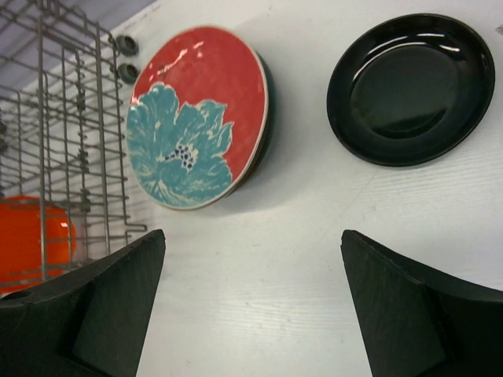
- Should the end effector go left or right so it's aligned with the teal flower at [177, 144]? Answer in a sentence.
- Aligning the TCP with the teal flower at [177, 144] requires a shift to the left.
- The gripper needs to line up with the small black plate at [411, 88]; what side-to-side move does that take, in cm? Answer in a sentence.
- The lateral offset of the small black plate at [411, 88] from the gripper fingertips is 16.2 centimetres right.
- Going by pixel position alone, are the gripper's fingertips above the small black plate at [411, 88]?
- No.
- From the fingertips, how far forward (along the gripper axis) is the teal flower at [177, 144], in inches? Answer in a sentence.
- The fingertips would draw even with the teal flower at [177, 144] after a forward move of 8.5 inches.
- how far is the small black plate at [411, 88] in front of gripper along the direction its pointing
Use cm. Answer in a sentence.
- Counting only the direction the gripper points, the small black plate at [411, 88] is ahead of the jaw tips by 20.1 centimetres.
